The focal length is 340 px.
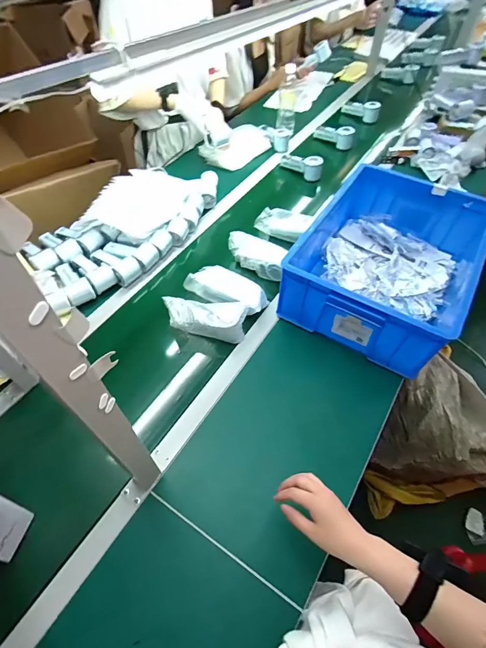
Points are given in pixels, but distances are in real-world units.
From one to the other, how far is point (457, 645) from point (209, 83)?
4.949 feet

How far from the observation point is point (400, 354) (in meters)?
0.702

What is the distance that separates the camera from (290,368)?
80.9cm

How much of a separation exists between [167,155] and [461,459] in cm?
137.7

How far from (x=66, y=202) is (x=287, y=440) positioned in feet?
3.438

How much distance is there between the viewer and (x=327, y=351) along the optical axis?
0.799 meters

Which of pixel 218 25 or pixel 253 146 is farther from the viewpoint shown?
pixel 253 146

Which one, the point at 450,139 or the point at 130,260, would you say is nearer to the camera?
the point at 130,260

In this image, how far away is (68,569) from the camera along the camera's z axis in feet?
1.654

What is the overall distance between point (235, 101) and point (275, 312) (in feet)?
4.177

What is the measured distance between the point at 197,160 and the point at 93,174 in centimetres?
38.4

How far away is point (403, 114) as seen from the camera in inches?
68.47

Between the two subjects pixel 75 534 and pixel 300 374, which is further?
pixel 300 374

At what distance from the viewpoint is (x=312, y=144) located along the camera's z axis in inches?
53.62

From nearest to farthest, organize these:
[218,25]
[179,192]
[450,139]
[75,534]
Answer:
[75,534]
[218,25]
[179,192]
[450,139]

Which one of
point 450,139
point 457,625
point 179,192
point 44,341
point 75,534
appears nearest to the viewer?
point 44,341

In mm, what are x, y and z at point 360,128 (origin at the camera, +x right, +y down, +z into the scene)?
(483, -801, 1484)

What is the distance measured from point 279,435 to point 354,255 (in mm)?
500

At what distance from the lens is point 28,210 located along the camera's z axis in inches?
42.47

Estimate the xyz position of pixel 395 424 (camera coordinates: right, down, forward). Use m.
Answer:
(0.485, 0.321, 1.097)

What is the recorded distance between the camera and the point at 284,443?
791mm

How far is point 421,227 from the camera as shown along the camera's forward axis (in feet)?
3.142

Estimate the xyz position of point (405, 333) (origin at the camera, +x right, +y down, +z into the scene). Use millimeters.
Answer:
(305, 20, 659)
